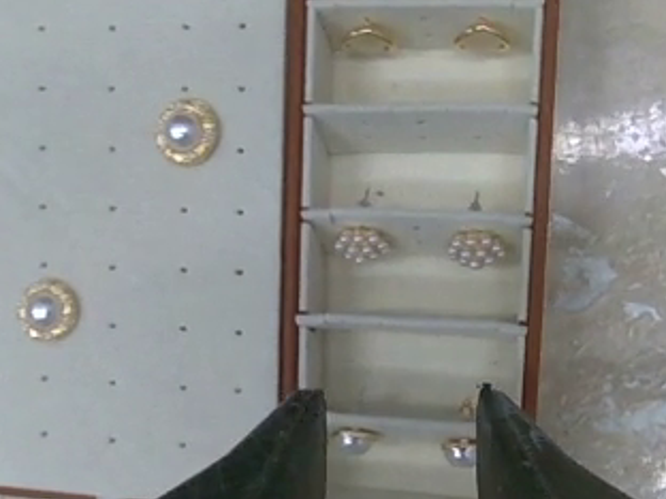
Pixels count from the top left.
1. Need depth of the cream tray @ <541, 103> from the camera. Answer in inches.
~7.4 in
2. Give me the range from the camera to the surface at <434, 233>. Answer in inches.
~7.9 in
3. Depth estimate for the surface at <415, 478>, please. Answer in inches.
~8.7 in
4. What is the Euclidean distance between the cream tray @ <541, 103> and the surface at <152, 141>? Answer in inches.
~3.7 in
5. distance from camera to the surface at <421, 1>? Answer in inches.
~7.6 in
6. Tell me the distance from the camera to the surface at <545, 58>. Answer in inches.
~7.4 in
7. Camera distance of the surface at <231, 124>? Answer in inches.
~8.1 in
